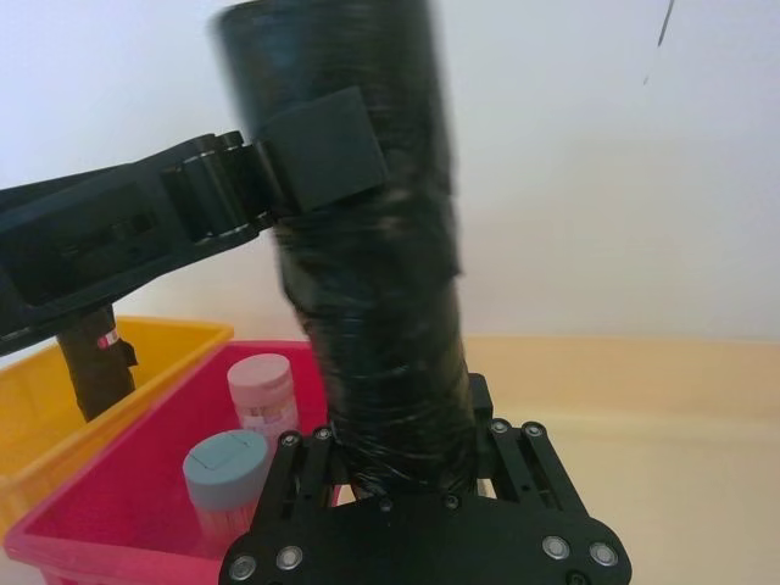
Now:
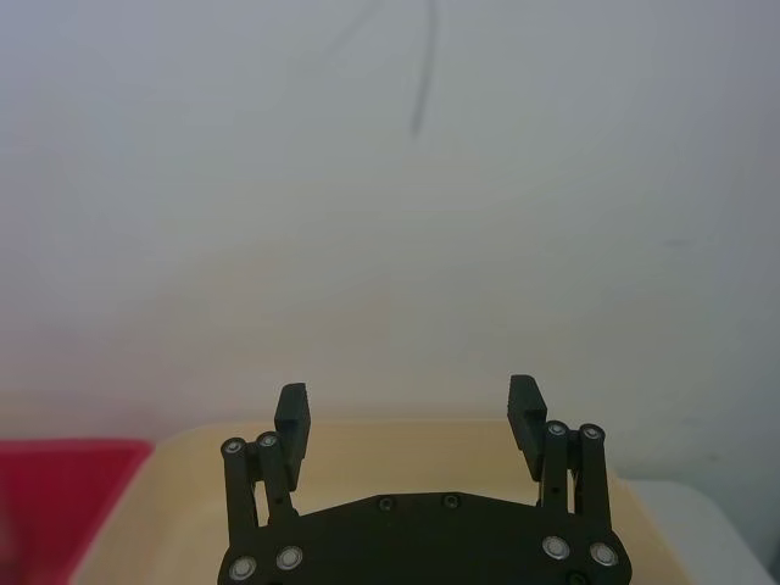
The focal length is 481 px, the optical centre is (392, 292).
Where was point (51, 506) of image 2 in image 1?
[314, 404]
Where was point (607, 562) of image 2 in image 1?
on the gripper
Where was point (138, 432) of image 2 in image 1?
hidden
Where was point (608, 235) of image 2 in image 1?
out of view
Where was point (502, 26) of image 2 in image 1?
out of view
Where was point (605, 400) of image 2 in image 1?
out of view
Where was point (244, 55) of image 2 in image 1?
out of view
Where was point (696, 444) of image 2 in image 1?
out of view
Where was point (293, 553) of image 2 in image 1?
on the gripper
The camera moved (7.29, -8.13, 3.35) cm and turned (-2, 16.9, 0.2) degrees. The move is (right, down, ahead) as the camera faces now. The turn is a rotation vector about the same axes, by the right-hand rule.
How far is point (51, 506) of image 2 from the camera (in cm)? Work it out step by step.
Match in image 1: (314, 404)
Lens distortion: small
Corrected for the turn = (314, 404) rotated by (2, -16.9, -0.2) degrees = (158, 397)
Shift in y = 397 - 506 = -109 px
Pixels from centre = 397 - 292 = 105 px
Depth = (focal length * move down - pixels from centre * move ahead) / shift = (481 * (-8.13) - 105 * 3.35) / (-109) = (-3910.53 - 351.75) / (-109) = -4262.28 / (-109) = 39.1 cm
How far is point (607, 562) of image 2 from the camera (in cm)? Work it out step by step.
Match in image 1: it moves with the camera, so can't triangulate
Estimated depth ~ 9.9 cm
